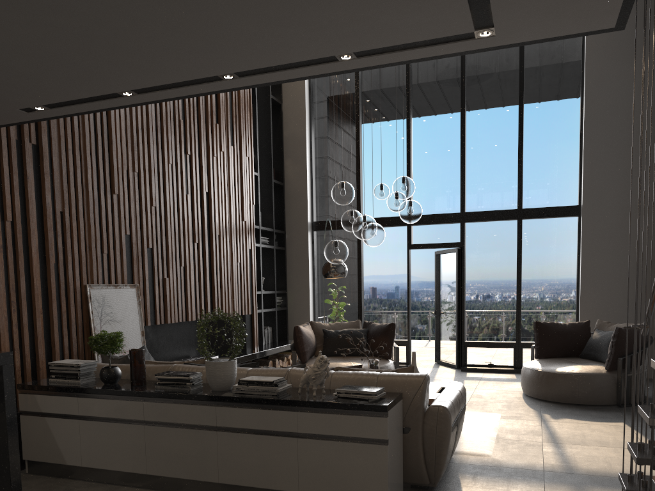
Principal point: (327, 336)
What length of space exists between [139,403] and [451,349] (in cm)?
653

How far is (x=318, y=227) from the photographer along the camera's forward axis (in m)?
9.70

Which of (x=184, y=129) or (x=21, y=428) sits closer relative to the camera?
(x=21, y=428)

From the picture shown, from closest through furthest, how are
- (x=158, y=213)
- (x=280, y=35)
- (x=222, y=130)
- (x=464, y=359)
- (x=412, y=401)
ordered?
1. (x=280, y=35)
2. (x=412, y=401)
3. (x=158, y=213)
4. (x=222, y=130)
5. (x=464, y=359)

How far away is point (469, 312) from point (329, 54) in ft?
21.4

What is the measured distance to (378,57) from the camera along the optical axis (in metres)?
3.09

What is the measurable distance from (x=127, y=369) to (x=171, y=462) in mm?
990

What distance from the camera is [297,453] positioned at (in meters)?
3.48

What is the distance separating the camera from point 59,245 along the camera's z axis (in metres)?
4.91

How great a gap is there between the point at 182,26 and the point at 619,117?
284 inches

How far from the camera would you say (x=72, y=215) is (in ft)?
16.5

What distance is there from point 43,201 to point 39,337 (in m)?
1.15

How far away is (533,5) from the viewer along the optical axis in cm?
254

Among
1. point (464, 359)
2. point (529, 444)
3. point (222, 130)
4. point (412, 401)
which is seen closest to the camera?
point (412, 401)

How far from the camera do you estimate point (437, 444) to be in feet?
11.8

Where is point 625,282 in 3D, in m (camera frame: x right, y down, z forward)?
(4.25, -0.78, 7.99)

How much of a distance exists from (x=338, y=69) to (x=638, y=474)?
8.83ft

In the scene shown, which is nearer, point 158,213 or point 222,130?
point 158,213

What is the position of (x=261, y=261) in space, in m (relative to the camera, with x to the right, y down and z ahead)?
(-1.10, -1.27, 9.41)

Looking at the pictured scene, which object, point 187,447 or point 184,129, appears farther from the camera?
point 184,129

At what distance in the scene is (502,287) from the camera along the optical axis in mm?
8835

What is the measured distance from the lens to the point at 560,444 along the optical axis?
4836 millimetres

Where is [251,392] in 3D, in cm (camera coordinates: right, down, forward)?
(-49, 36, 366)
